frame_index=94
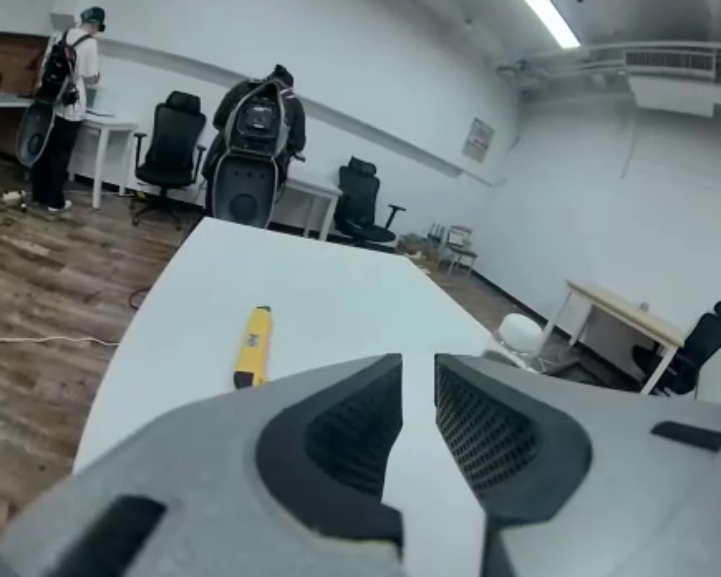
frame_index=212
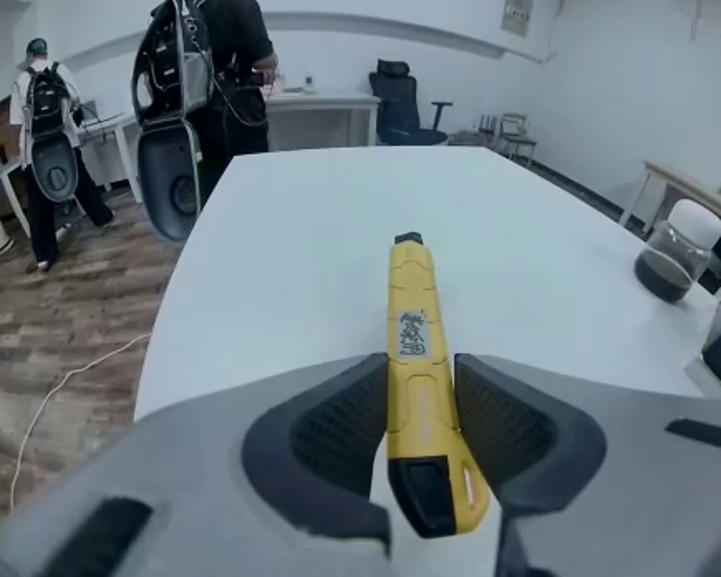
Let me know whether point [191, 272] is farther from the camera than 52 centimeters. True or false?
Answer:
False
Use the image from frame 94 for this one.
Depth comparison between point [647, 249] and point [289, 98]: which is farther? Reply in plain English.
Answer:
Comparing how far point [647, 249] and point [289, 98] are from the camera, the farther is point [647, 249].
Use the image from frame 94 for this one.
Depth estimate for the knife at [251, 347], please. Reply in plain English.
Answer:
The knife at [251, 347] has a depth from the camera of 29 centimeters.
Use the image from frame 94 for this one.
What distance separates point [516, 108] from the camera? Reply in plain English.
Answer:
Seen from the camera, point [516, 108] lies at a depth of 255 centimeters.
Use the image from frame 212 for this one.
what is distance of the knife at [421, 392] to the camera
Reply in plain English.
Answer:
The knife at [421, 392] lies at roughly 10 centimeters from the camera.
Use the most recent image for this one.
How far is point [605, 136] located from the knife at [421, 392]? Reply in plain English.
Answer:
Point [605, 136] and the knife at [421, 392] are 327 centimeters apart.
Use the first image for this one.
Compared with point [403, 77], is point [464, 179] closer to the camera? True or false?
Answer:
False
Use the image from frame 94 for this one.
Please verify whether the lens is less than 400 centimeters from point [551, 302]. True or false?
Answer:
True
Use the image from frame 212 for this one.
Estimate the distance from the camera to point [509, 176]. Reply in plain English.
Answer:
The camera depth at point [509, 176] is 39 centimeters.
